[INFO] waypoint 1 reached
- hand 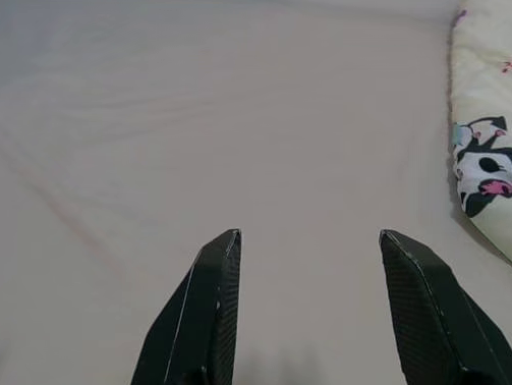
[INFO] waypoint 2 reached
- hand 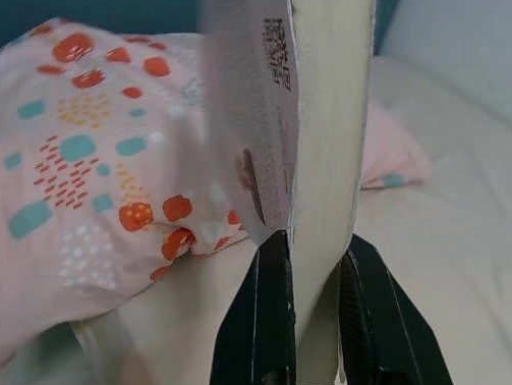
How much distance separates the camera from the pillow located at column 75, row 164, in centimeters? Roughly 39.7 cm from the viewpoint.
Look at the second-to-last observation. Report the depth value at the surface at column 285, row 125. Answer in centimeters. Depth: 59.4 cm.
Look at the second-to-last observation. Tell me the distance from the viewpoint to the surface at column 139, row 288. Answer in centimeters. Roughly 42.6 cm.
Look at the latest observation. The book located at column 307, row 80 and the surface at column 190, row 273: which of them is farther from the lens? The more distant is the surface at column 190, row 273.
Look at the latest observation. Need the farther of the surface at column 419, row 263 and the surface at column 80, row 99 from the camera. The surface at column 419, row 263 is more distant.
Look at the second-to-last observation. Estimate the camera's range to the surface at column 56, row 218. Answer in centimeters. It's roughly 48.7 cm from the lens.
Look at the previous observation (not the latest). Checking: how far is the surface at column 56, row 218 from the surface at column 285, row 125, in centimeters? It comes to 31.6 cm.
